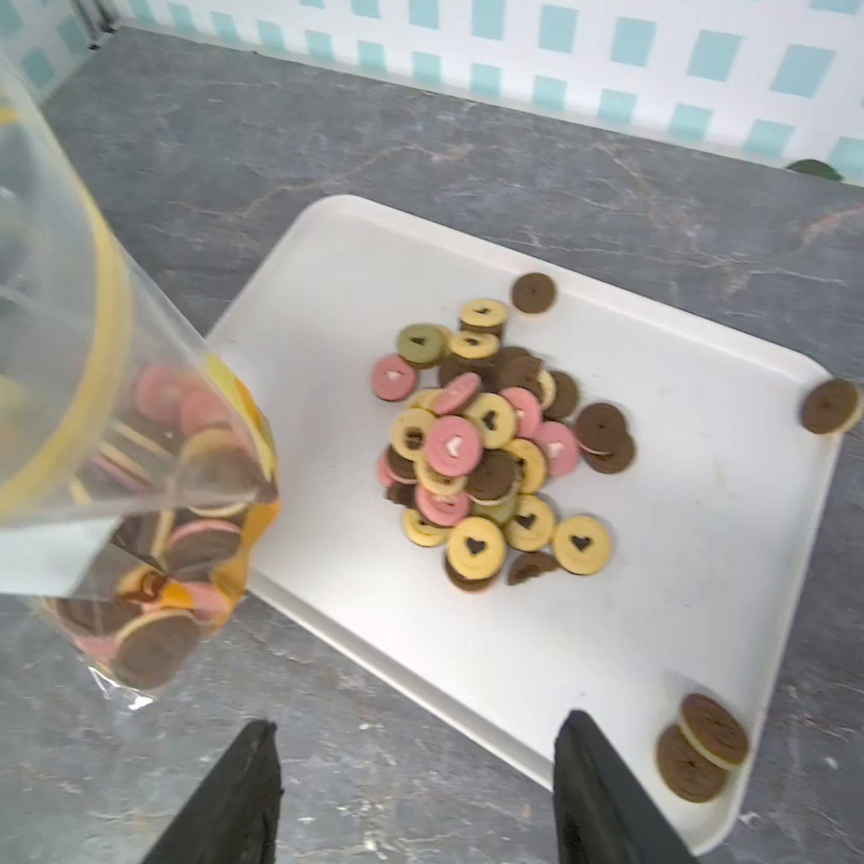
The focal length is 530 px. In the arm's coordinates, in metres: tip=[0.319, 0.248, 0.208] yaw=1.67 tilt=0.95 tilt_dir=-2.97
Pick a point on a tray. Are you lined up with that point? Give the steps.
Tray: pixel (604, 644)
Where the gripper would land if it went straight down: (450, 762)
Error right in the image ≈ 0.083 m
Error up in the image ≈ 0.052 m
Image right, in the arm's axes = (cos(yaw), sin(yaw)) = (cos(1.67), sin(1.67)) = (-0.099, 0.995)
Image up, in the arm's axes = (-sin(yaw), cos(yaw)) = (-0.995, -0.099)
Move = error right × image right + error up × image up = 0.083 × (-0.099, 0.995) + 0.052 × (-0.995, -0.099) = (-0.060, 0.077) m
Target = tip + move = (0.319, 0.248) + (-0.060, 0.077) = (0.259, 0.325) m
Length of the move = √((-0.060)² + 0.077²) = 0.098 m
Lined up (within 0.02 m)? 0.098 ≥ 0.02, so no
